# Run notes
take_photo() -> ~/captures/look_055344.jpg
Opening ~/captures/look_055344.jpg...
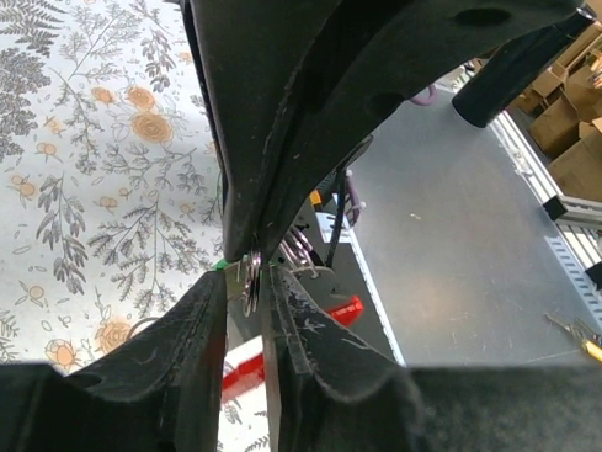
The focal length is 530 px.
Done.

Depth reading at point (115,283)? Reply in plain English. The depth is 38.1 cm.
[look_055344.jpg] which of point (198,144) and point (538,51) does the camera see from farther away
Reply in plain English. Point (538,51), I'd say.
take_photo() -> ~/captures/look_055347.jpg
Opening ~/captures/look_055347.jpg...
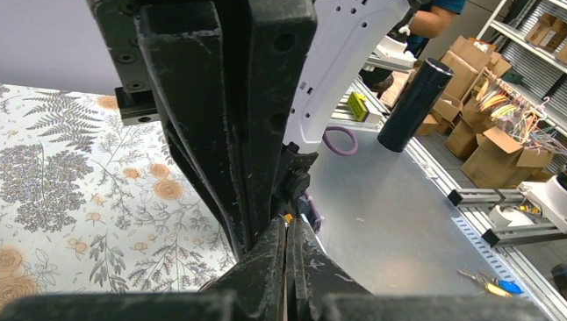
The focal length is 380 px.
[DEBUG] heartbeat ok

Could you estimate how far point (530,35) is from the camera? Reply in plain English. About 357.8 cm.
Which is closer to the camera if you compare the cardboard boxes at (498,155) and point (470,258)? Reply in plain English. The closer one is point (470,258).
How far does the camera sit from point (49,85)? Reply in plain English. Roughly 63.3 cm.
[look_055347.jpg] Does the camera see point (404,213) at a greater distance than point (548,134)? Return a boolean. false
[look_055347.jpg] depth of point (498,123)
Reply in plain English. 280.1 cm, roughly.
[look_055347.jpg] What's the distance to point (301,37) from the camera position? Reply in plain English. Somewhere near 11.6 cm.
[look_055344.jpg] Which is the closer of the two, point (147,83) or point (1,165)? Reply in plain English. Point (1,165).
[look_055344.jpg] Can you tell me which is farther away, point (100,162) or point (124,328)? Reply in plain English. Point (100,162), it's more distant.
